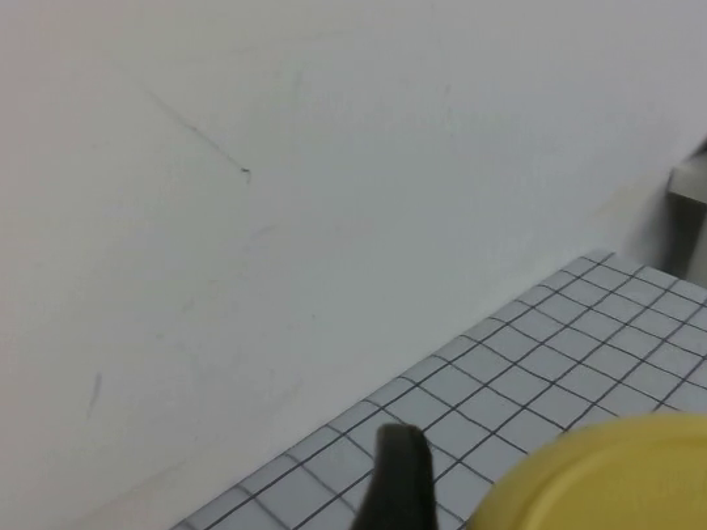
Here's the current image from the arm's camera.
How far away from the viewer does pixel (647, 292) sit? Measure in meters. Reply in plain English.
The camera sees pixel (647, 292) at a depth of 1.003 meters.
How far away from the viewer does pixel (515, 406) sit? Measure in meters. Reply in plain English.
The camera sees pixel (515, 406) at a depth of 0.773 meters.
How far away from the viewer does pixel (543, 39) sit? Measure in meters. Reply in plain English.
The camera sees pixel (543, 39) at a depth of 0.697 meters.
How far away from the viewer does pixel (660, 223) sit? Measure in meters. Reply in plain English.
The camera sees pixel (660, 223) at a depth of 1.079 meters.
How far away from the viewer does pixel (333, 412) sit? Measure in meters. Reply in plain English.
The camera sees pixel (333, 412) at a depth of 0.706 meters.
